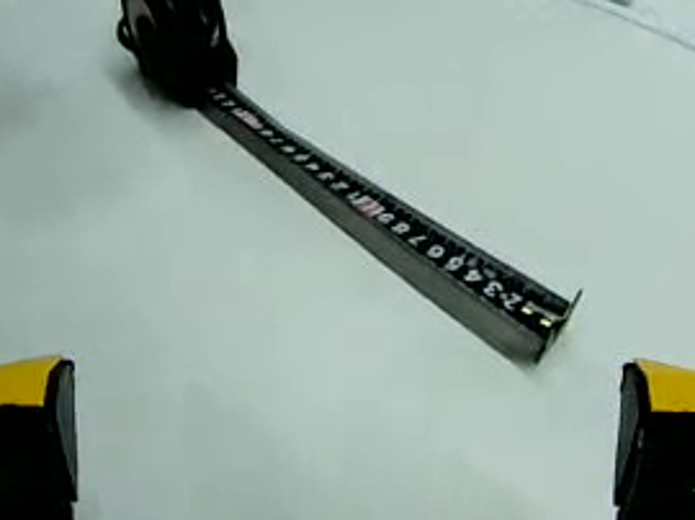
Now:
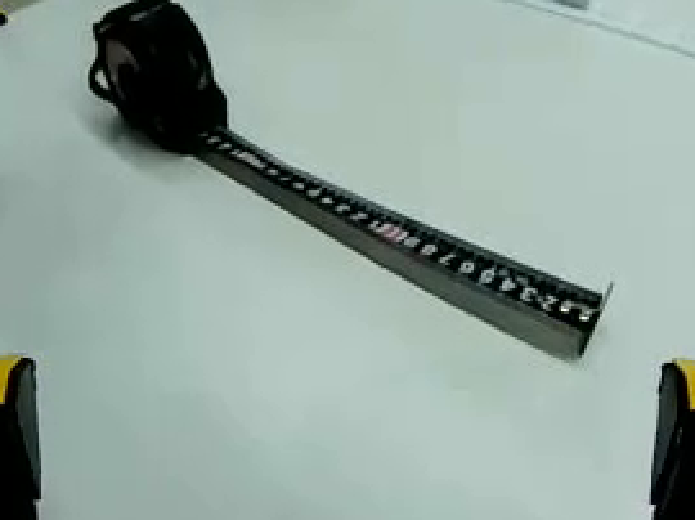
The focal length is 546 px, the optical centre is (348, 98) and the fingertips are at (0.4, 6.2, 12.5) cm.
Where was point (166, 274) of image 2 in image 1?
[147, 220]
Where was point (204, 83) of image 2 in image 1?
[216, 41]
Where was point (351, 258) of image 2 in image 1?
[328, 230]
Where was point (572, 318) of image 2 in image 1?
[533, 321]
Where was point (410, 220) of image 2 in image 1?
[389, 195]
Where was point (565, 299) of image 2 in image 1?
[529, 300]
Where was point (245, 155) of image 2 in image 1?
[245, 114]
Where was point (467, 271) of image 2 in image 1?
[435, 256]
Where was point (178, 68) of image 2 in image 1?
[192, 23]
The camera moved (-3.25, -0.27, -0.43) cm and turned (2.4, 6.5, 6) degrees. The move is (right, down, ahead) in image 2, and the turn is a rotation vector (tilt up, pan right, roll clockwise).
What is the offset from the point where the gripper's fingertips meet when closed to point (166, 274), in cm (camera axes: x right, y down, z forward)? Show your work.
Match in image 1: (147, 220)
Lens distortion: noticeable, but triangulation still works here
With the camera's turn undone = (147, 220) rotated by (-2.4, -6.5, -6) degrees = (87, 276)
Shift in x = 87 - 166 = -79 px
Pixels from centre = 87 - 348 = -261 px
Depth = (focal length * move right - pixels from centre * move ahead) / shift = (546 * (-3.25) - (-261) * (-0.43)) / (-79) = (-1774.5 - 112.23) / (-79) = -1886.73 / (-79) = 23.9 cm
Right of the camera ~ -8.6 cm
Down from the camera ~ 8.3 cm
Offset = (right, down, depth) - fingertips = (-8.6, 8.3, 23.9) - (0.4, 6.2, 12.5) = (-9.0, 2.1, 11.4) cm
Between the fingers? no
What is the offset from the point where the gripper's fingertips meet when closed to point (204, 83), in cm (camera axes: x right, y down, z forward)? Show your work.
Match in image 1: (216, 41)
Lens distortion: small
With the camera's turn undone = (216, 41) rotated by (-2.4, -6.5, -6) degrees = (145, 80)
Shift in x = 145 - 204 = -59 px
Pixels from centre = 145 - 348 = -203 px
Depth = (focal length * move right - pixels from centre * move ahead) / shift = (546 * (-3.25) - (-203) * (-0.43)) / (-59) = (-1774.5 - 87.29) / (-59) = -1861.79 / (-59) = 31.6 cm
Right of the camera ~ -8.5 cm
Down from the camera ~ -0.9 cm
Offset = (right, down, depth) - fingertips = (-8.5, -0.9, 31.6) - (0.4, 6.2, 12.5) = (-8.9, -7.1, 19.1) cm
Between the fingers? no
